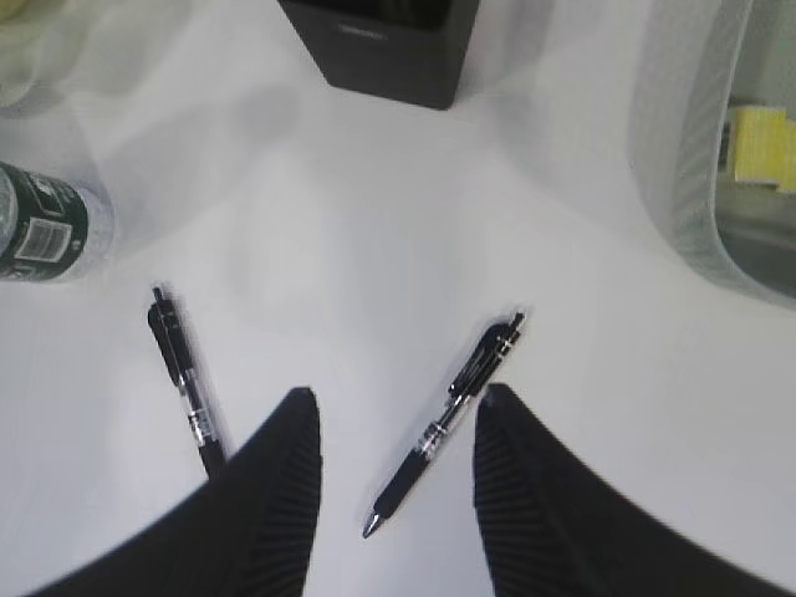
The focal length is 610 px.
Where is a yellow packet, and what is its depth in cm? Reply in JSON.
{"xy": [759, 142], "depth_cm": 29.7}
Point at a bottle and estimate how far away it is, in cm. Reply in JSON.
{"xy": [44, 224], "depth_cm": 30.4}
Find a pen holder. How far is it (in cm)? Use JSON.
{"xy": [387, 51], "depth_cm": 27.5}
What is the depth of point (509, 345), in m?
0.32
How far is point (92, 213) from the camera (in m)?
0.34
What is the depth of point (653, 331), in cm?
32.1
